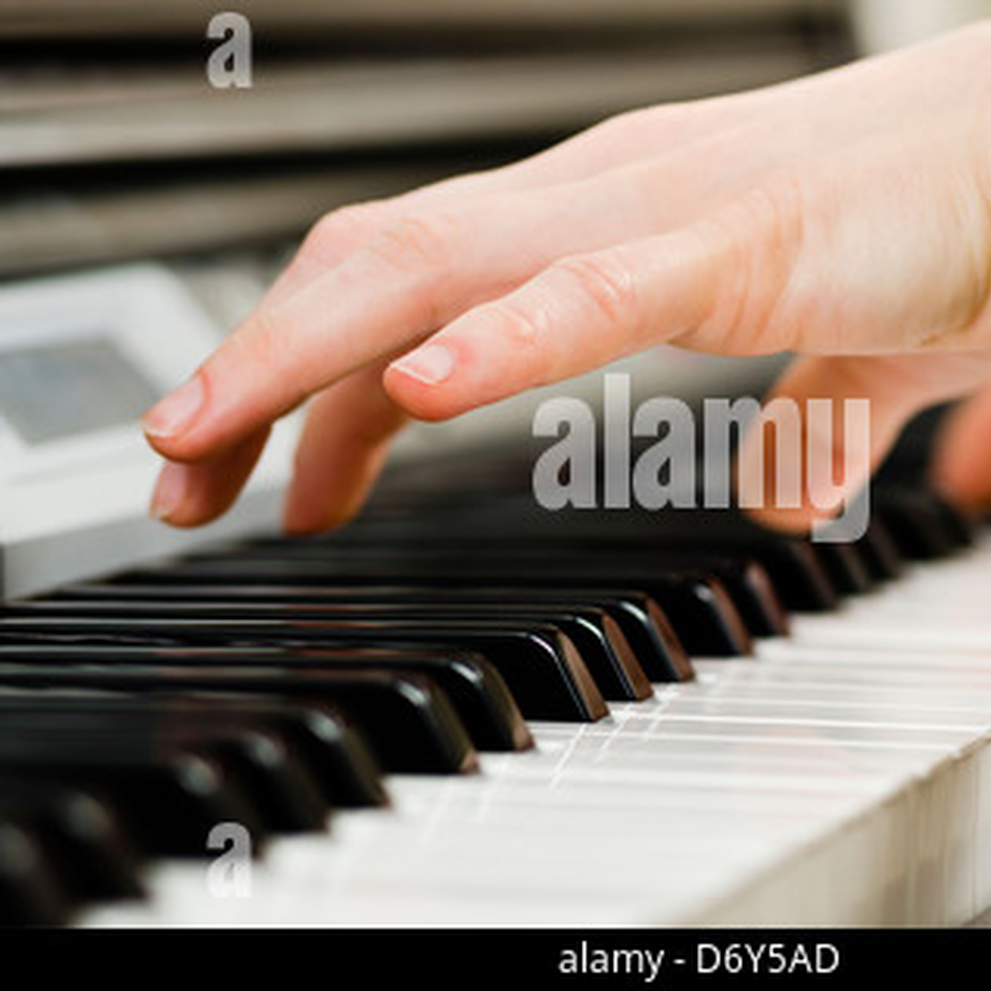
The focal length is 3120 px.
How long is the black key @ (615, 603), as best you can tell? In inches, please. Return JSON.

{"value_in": 3.3}

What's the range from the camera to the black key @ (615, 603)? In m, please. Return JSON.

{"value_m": 0.435}

